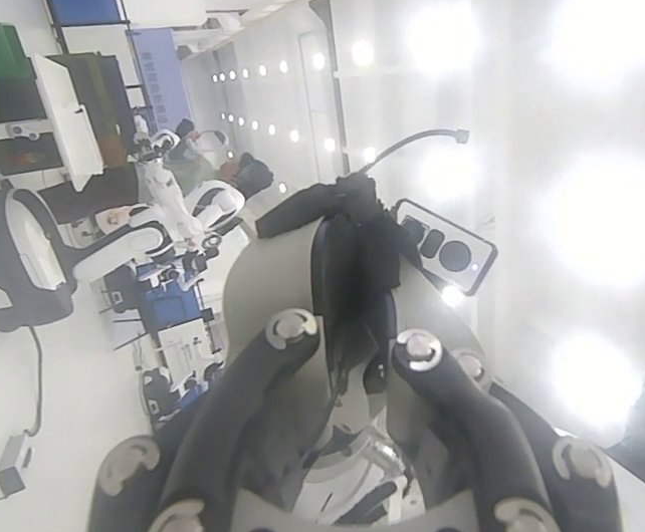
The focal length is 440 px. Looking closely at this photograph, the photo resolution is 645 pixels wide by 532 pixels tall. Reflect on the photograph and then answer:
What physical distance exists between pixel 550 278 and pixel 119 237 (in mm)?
6757

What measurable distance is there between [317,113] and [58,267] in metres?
10.056

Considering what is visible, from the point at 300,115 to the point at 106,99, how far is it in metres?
9.332

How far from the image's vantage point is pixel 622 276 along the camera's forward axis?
603.8cm

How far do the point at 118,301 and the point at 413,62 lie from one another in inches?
287.85

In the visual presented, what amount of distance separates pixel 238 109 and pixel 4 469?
1051.0cm

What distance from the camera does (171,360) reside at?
24.241 feet

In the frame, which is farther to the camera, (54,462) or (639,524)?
(54,462)

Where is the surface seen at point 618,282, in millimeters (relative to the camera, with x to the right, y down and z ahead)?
(4319, 213, 6113)

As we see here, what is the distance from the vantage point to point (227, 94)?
11.357 metres

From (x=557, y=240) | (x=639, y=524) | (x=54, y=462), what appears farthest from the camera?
(x=557, y=240)

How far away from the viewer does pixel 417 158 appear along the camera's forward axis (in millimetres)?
9503

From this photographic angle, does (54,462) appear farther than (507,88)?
No

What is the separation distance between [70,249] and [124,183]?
0.512 metres

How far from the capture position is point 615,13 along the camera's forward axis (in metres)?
5.210

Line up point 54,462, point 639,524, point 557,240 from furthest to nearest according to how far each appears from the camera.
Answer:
point 557,240 > point 54,462 > point 639,524

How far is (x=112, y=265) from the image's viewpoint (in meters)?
2.782

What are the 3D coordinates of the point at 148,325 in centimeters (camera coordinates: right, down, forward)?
(-226.9, 74.6, 633.5)

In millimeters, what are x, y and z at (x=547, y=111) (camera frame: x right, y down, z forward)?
(3538, -2438, 6499)

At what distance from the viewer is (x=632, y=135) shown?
5.410m

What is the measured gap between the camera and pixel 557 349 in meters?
7.447

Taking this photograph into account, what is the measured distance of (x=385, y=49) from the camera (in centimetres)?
992.5
